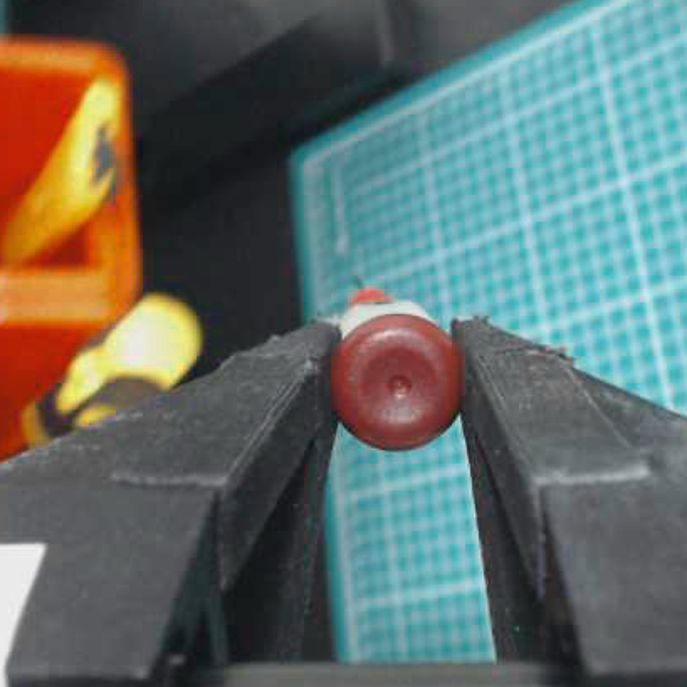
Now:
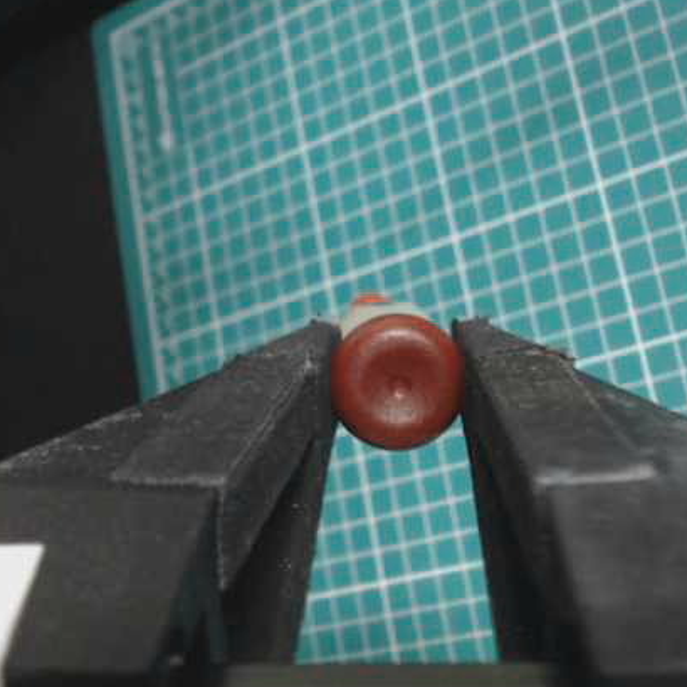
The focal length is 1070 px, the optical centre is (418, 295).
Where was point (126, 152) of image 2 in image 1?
[312, 251]
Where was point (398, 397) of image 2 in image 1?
moved
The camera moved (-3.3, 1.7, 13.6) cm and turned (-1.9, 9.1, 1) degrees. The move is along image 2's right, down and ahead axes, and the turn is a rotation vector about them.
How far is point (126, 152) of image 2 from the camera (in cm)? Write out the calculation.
Same point in image 1: (312, 251)
Lens distortion: small
Without the rotation = (312, 251) rotated by (1.9, -9.1, -1) degrees = (135, 217)
Disparity in y = 217 - 152 = 65 px
Pixels from centre = 217 - 295 = -78 px
Depth = (focal length × move down - pixels from centre × move ahead) / disparity = (1070 × 1.7 - (-78) × 13.6) / 65 = (1819 - (-1060.8)) / 65 = 2879.8 / 65 = 44.3 cm
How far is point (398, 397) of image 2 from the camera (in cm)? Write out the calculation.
Same point in image 1: it moved, so can't triangulate
Depth by eye ≈ 14.3 cm
